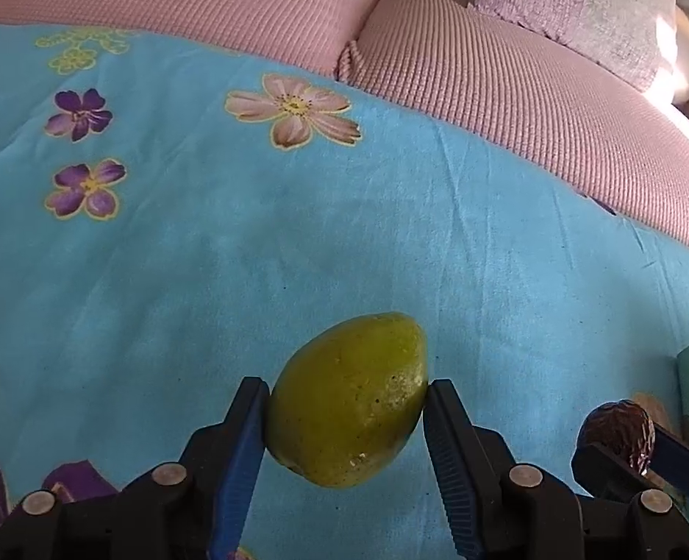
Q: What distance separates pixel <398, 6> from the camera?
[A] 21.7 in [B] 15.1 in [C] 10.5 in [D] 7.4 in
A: [A] 21.7 in
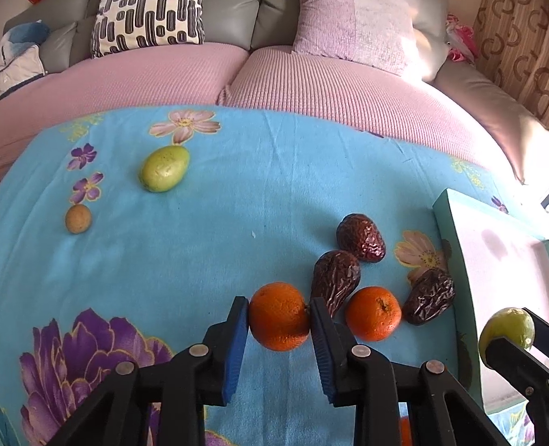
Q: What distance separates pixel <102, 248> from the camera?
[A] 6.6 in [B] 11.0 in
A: [A] 6.6 in
